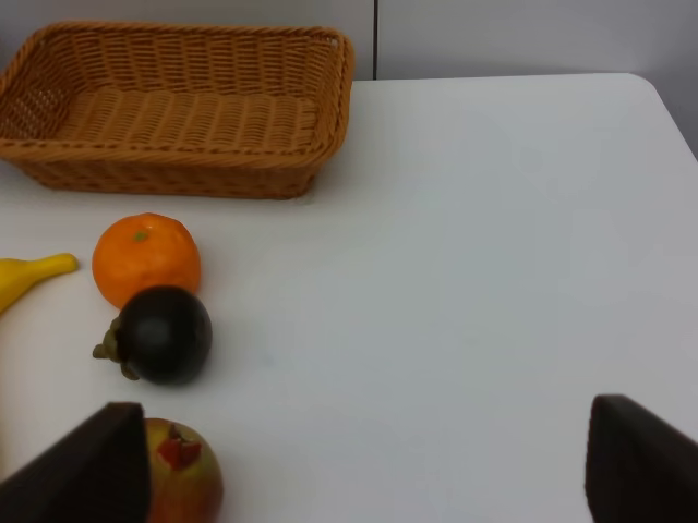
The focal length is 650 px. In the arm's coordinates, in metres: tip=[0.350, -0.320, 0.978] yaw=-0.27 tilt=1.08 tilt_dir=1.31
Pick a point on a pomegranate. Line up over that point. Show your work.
Pomegranate: at (180, 474)
Where the gripper would land: below the picture
Gap right in the picture: about -0.088 m
Gap up in the picture: about 0.073 m
Picture right, in the arm's axes = (cos(yaw), sin(yaw)) = (cos(-0.27), sin(-0.27)) = (0.964, -0.267)
Picture up, in the arm's axes = (-sin(yaw), cos(yaw)) = (0.267, 0.964)
Move = gap right * picture right + gap up * picture up = -0.088 * (0.964, -0.267) + 0.073 * (0.267, 0.964) = (-0.065, 0.094) m
Target = tip + move = (0.350, -0.320) + (-0.065, 0.094) = (0.285, -0.226) m
Length of the move = sqrt((-0.065)^2 + 0.094^2) = 0.114 m
Lined up before the move (within 0.02 m)? 0.114 >= 0.02, so no
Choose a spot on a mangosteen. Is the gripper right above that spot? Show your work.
Mangosteen: at (165, 335)
Where the gripper would land: below the picture
Gap right in the picture: about -0.116 m
Gap up in the picture: about 0.166 m
Picture right, in the arm's axes = (cos(yaw), sin(yaw)) = (cos(-0.27), sin(-0.27)) = (0.964, -0.267)
Picture up, in the arm's axes = (-sin(yaw), cos(yaw)) = (0.267, 0.964)
Move = gap right * picture right + gap up * picture up = -0.116 * (0.964, -0.267) + 0.166 * (0.267, 0.964) = (-0.068, 0.191) m
Target = tip + move = (0.350, -0.320) + (-0.068, 0.191) = (0.282, -0.129) m
Length of the move = sqrt((-0.068)^2 + 0.191^2) = 0.203 m
Lined up (within 0.02 m)? 0.203 >= 0.02, so no
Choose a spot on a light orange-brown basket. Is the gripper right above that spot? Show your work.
Light orange-brown basket: at (165, 175)
Where the gripper would land: below the picture
Gap right in the picture: about -0.150 m
Gap up in the picture: about 0.333 m
Picture right, in the arm's axes = (cos(yaw), sin(yaw)) = (cos(-0.27), sin(-0.27)) = (0.964, -0.267)
Picture up, in the arm's axes = (-sin(yaw), cos(yaw)) = (0.267, 0.964)
Move = gap right * picture right + gap up * picture up = -0.150 * (0.964, -0.267) + 0.333 * (0.267, 0.964) = (-0.056, 0.361) m
Target = tip + move = (0.350, -0.320) + (-0.056, 0.361) = (0.294, 0.041) m
Length of the move = sqrt((-0.056)^2 + 0.361^2) = 0.365 m
Lined up (within 0.02 m)? 0.365 >= 0.02, so no
